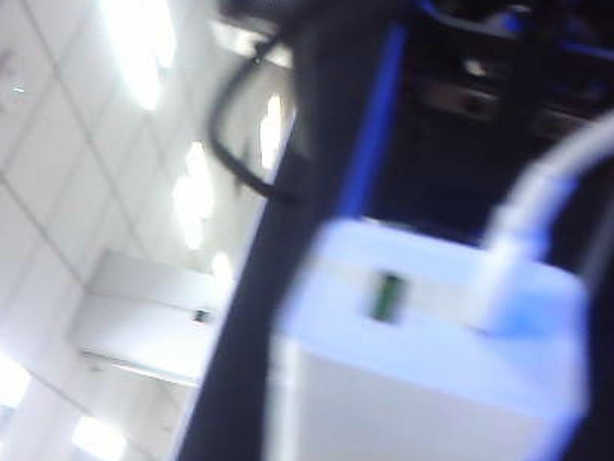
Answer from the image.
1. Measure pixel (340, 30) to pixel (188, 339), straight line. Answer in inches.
Around 104.4 in, point to point.
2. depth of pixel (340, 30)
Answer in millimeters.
About 154 mm.
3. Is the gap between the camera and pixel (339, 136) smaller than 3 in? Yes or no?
no
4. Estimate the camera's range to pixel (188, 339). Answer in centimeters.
It's roughly 272.0 cm from the lens.
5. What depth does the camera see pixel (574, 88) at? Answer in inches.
I'd say 6.6 in.
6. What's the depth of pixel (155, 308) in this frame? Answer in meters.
I'd say 2.782 m.
